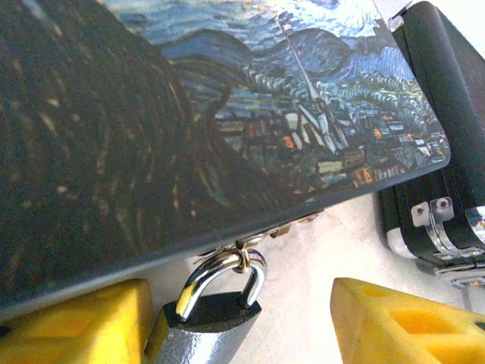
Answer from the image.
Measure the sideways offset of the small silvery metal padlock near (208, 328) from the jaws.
left: 0.4 in
